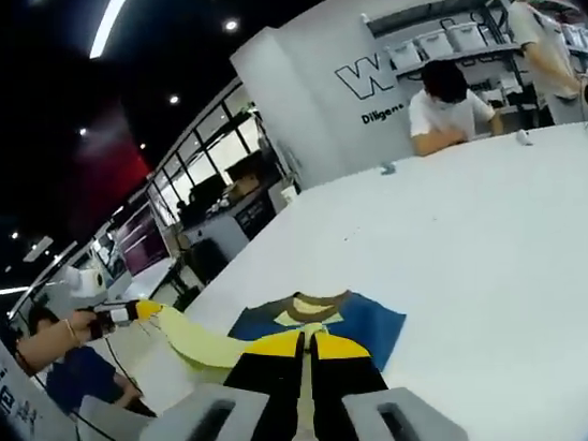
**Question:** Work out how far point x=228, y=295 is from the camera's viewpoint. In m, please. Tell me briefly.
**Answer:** The camera is 0.62 meters from point x=228, y=295.

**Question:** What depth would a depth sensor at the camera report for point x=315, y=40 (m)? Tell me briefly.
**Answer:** 2.12 meters.

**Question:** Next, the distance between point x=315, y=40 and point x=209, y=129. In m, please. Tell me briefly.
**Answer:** They're about 2.74 meters apart.

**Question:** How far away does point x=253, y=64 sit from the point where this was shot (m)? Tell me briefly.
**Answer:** Maybe 2.39 meters.

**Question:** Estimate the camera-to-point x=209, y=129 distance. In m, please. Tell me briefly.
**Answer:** About 4.02 meters.

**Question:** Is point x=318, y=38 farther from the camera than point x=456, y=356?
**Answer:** Yes.

